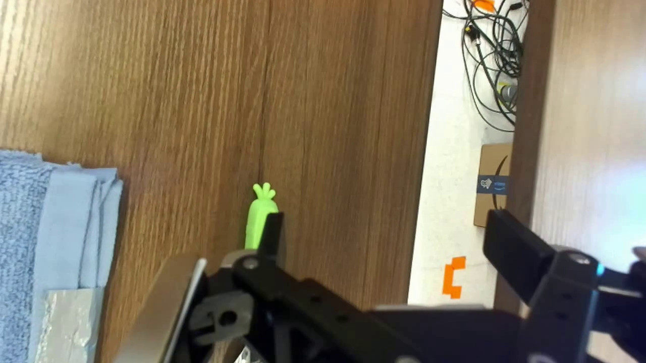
> pixel 188,88 or pixel 293,181 nearer to camera
Pixel 188,88
> pixel 584,341 or pixel 345,280 nearer to camera
Pixel 584,341
> pixel 241,238 or pixel 0,46 nearer to camera
Pixel 0,46
> What's the camera depth reading for pixel 179,237 (inches)? A rough figure will do.
9 inches
